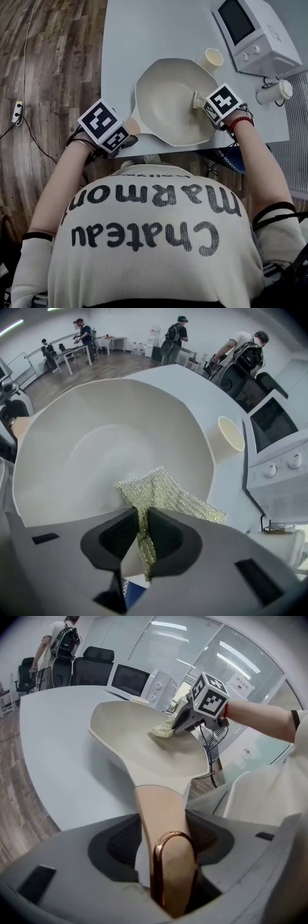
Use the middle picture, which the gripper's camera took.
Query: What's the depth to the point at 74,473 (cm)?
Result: 14.4 cm
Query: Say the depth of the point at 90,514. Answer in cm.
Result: 13.2 cm
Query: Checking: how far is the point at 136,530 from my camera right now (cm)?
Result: 9.8 cm
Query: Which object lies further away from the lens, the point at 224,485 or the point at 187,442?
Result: the point at 224,485
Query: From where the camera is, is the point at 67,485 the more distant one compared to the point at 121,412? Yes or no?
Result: no
